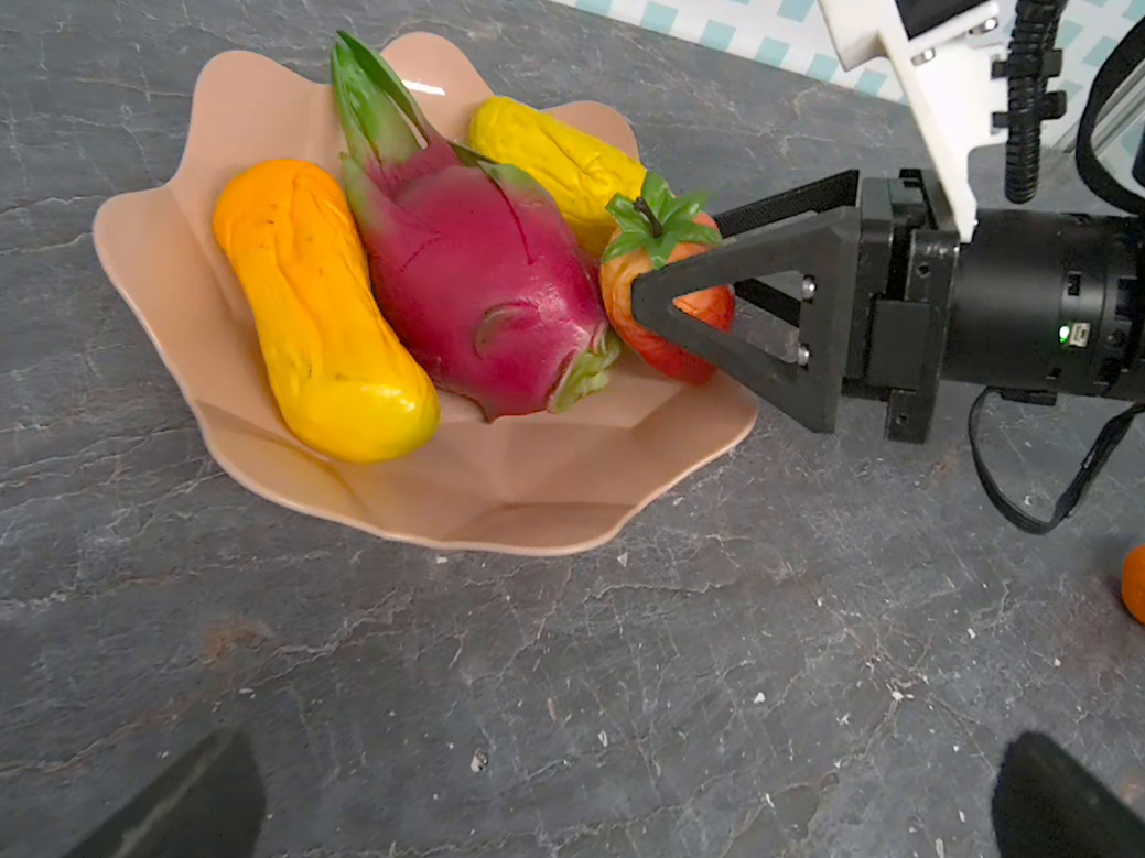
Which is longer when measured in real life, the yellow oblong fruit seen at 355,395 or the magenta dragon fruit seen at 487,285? the magenta dragon fruit
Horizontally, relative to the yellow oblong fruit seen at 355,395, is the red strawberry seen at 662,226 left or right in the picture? right
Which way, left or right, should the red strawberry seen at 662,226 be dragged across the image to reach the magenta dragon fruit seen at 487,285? left
